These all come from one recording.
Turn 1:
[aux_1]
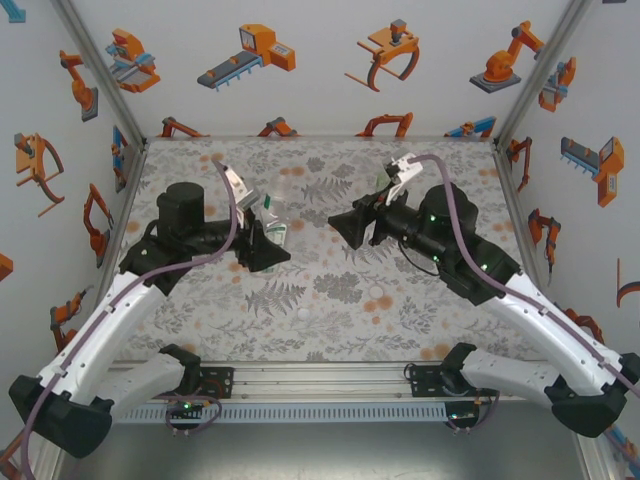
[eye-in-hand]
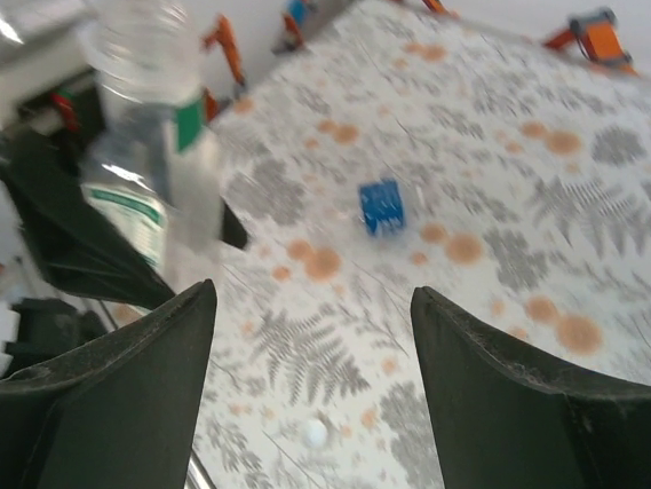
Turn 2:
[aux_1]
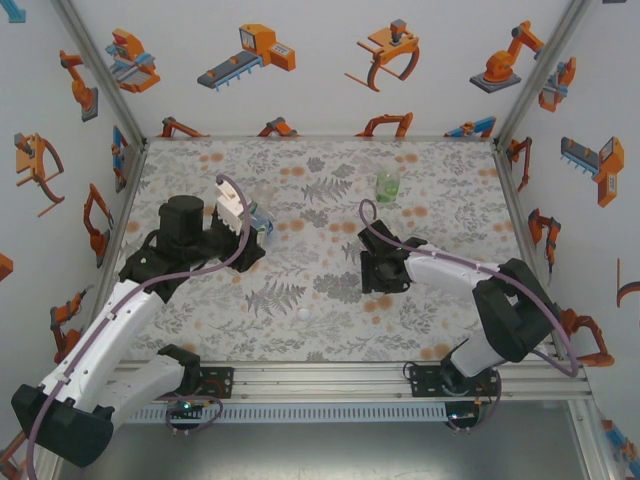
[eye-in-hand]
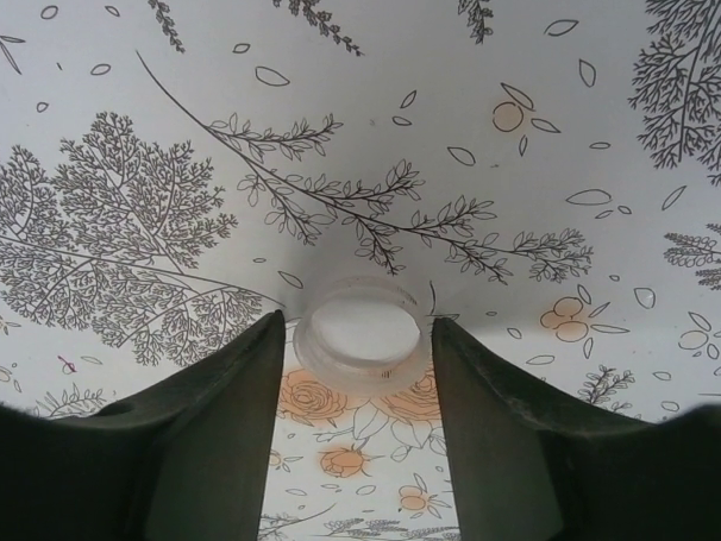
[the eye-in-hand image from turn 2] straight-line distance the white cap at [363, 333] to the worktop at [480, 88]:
8.2 cm.
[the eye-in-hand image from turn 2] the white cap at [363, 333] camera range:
15.4 cm.
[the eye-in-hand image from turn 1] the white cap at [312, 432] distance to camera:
47.5 cm.
